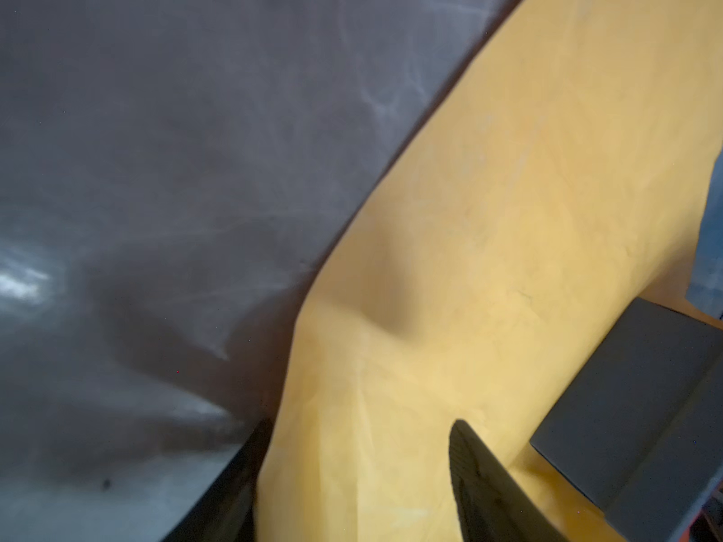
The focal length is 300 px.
depth of the gift box at (655,413)
Report lengths in mm. Tell me briefly. The gift box at (655,413) sits about 173 mm away.
I need to know if the spot at (643,170) is closer than 200 mm to the camera. yes
Range to the spot at (397,128) in mm? Tell me briefly. Depth: 82 mm.
Which has the lower depth value, the spot at (617,482) or the spot at (250,416)? Tell me briefly. The closer one is the spot at (250,416).
Depth of the spot at (455,101) from the viewer in mm? Tell me briefly. Roughly 85 mm from the viewpoint.
From the camera, how far is the spot at (378,163) in mm? Tell me briefly. About 83 mm from the camera.
